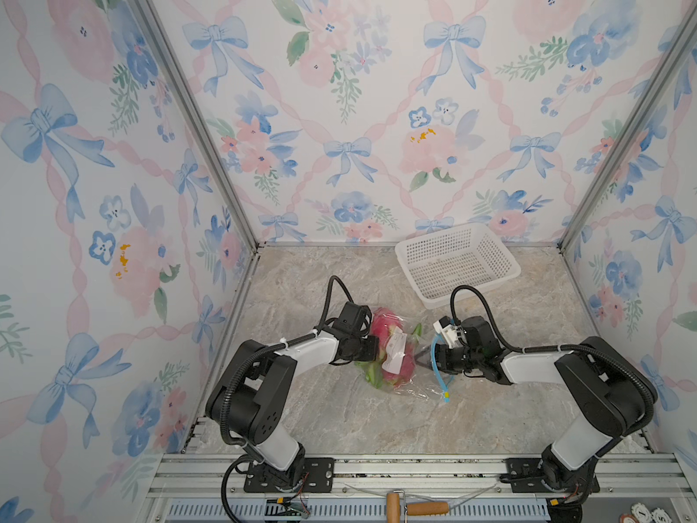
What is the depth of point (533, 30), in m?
0.761
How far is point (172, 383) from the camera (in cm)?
80.6
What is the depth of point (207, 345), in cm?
97.7
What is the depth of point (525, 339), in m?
0.981
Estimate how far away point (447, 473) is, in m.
0.773
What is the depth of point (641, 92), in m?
0.843
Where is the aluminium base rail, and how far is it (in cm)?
(335, 490), 74.4 cm
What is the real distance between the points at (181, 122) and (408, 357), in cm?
85.6
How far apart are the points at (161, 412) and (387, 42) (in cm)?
102.8
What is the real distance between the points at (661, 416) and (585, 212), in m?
0.640
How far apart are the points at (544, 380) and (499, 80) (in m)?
0.734
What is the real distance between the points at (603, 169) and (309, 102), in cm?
89.2
